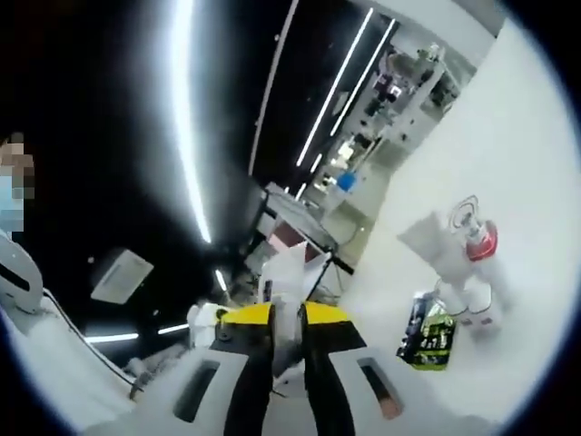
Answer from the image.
Which sits closer to the camera, the spot at (335, 97) or the spot at (389, 321), in this frame? Tell me briefly.
Answer:
The nearer one is the spot at (389, 321).
Is the spot at (316, 254) more distant from the camera than 0.5 m? Return a boolean.
Answer:
true
So how much further back is the spot at (268, 79) than the spot at (379, 264), then? Use m. Tell me briefly.
Answer:
Close to 1.76 m.
